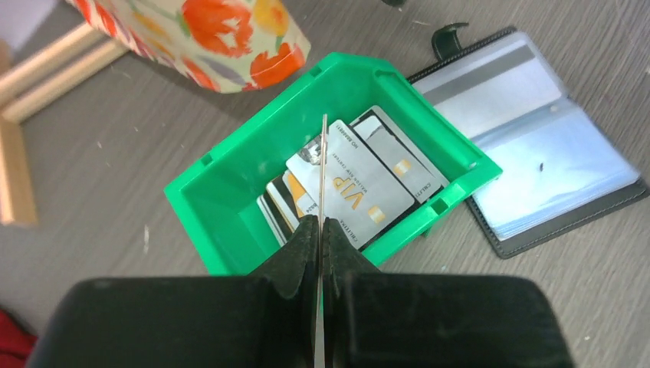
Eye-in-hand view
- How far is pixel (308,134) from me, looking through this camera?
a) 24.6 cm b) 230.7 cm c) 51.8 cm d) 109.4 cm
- a)
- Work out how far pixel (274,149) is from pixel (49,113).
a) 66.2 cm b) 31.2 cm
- b)
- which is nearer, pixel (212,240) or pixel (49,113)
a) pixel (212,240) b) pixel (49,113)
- a)
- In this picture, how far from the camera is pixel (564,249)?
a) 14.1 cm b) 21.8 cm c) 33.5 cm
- b)
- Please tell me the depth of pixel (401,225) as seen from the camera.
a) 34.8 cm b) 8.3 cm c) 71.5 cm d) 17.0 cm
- d)
